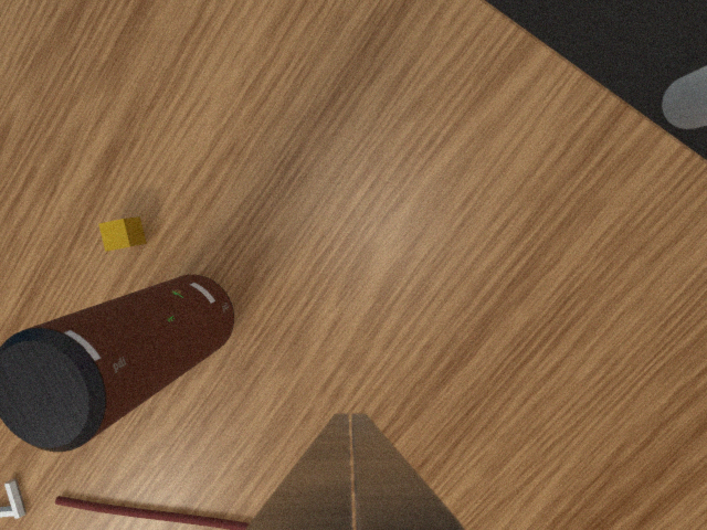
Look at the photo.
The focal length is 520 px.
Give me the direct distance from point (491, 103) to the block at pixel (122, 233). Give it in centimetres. About 23.1 centimetres.
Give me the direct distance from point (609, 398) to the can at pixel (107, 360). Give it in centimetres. About 26.3 centimetres.
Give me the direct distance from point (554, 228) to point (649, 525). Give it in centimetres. About 18.4 centimetres.
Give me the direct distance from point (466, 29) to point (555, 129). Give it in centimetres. About 7.2 centimetres.
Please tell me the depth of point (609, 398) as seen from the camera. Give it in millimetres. The depth is 297 millimetres.
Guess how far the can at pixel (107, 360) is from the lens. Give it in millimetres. 212 millimetres, roughly.
